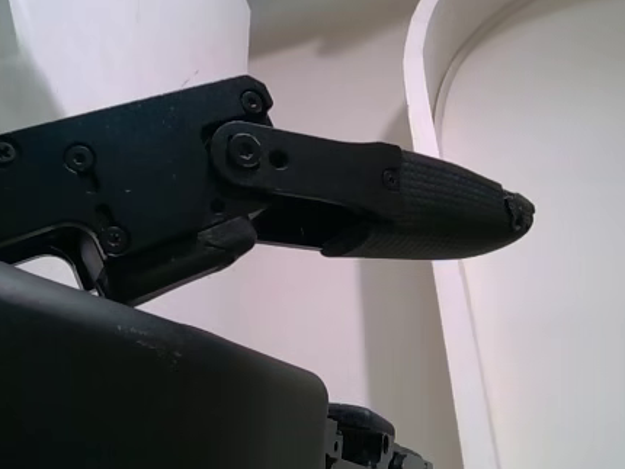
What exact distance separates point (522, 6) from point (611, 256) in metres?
0.573

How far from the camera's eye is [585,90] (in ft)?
3.414

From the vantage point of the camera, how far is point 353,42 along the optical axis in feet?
4.201

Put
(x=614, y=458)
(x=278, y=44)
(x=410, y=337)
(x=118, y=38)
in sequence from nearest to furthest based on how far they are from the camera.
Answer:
(x=118, y=38), (x=614, y=458), (x=410, y=337), (x=278, y=44)

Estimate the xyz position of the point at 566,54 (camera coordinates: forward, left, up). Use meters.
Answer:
(1.092, -0.476, 0.339)

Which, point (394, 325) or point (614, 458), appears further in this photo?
point (394, 325)

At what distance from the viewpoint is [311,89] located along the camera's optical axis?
1248mm

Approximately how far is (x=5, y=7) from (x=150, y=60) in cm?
23.1

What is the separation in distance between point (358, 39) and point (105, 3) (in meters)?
0.849

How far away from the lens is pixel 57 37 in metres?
0.434

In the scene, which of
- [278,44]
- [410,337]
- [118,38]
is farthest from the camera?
[278,44]

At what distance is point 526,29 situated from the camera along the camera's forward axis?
3.755 feet

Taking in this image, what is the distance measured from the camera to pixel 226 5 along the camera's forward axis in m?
0.916

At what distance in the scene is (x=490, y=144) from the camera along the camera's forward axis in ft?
3.467

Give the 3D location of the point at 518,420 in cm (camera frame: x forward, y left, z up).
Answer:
(77.5, -27.4, -24.9)

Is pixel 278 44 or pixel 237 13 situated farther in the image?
pixel 278 44

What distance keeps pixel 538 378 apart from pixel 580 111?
498mm

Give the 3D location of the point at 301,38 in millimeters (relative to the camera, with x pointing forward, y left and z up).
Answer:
(1310, 26, 450)

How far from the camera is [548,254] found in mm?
896

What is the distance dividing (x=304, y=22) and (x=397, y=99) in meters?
0.314

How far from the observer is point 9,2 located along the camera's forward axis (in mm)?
382

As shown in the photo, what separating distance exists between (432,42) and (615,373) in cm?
63.2

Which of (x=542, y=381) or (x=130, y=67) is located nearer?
(x=130, y=67)
